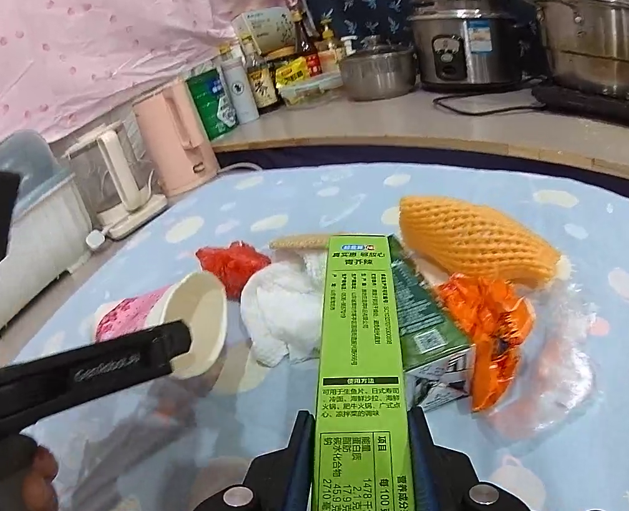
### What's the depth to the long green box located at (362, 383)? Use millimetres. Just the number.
115

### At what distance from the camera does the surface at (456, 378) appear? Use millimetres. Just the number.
196

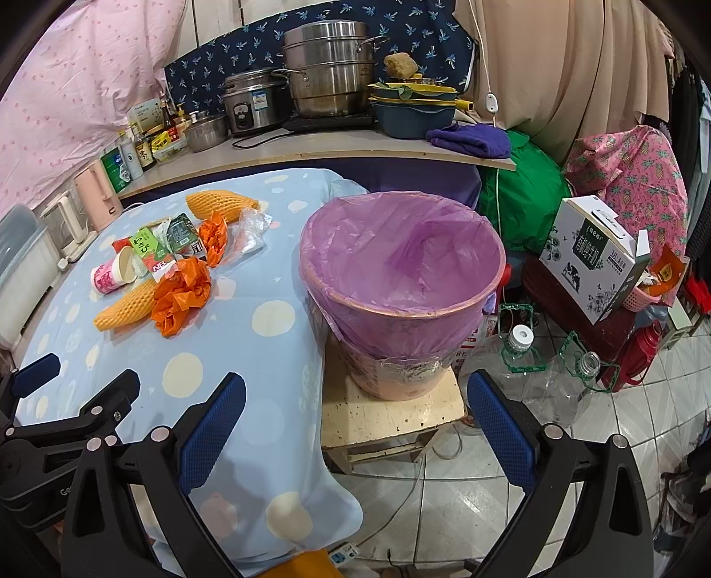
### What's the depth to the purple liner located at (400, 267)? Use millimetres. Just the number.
463

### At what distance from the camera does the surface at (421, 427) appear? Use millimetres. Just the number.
408

